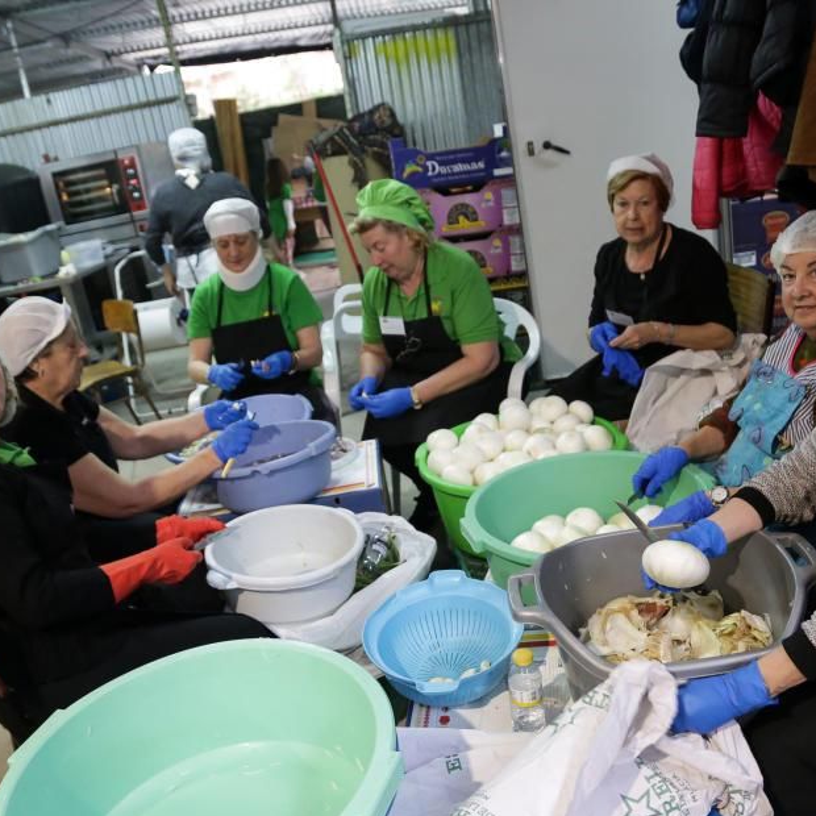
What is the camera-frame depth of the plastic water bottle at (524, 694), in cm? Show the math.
Edges: (521, 647), (530, 732)
Actual size parallel to the image plane ≈ 14.9 cm
Size in pixels = sqrt((530 - 521)^2 + (732 - 647)^2) = 85 px
Focal length ≈ 750 px
Distance = focal length * actual size / size in pixels = 750 * 14.9 / 85 = 131.5 cm
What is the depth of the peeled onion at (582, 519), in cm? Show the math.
Edges: (565, 521), (603, 521)
Actual size parallel to the image plane ≈ 9.3 cm
Size in pixels = 603 - 565 = 38 px
Distance = focal length * actual size / size in pixels = 750 * 9.3 / 38 = 183.6 cm
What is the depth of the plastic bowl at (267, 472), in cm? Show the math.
Edges: (213, 478), (332, 456)
Actual size parallel to the image plane ≈ 33.3 cm
Size in pixels = sqrt((332 - 213)^2 + (478 - 456)^2) = 121 px
Distance = focal length * actual size / size in pixels = 750 * 33.3 / 121 = 206.4 cm
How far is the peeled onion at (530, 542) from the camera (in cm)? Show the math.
Edges: (516, 536), (551, 548)
Actual size parallel to the image plane ≈ 8.7 cm
Size in pixels = sqrt((551 - 516)^2 + (548 - 536)^2) = 37 px
Distance = focal length * actual size / size in pixels = 750 * 8.7 / 37 = 176.4 cm
